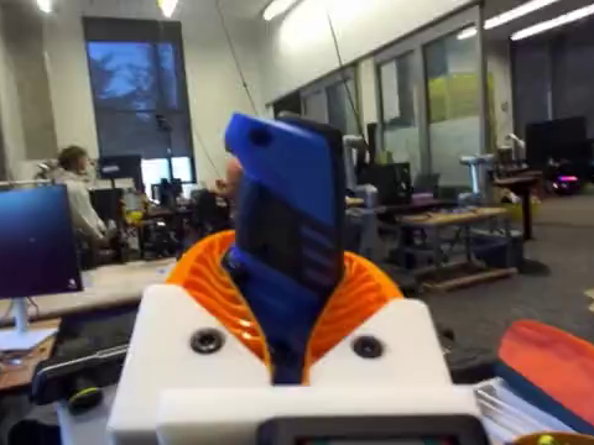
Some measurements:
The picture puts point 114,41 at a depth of 6.3 meters.
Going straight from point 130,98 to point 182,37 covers 1.3 meters.
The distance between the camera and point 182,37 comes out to 6.8 meters.
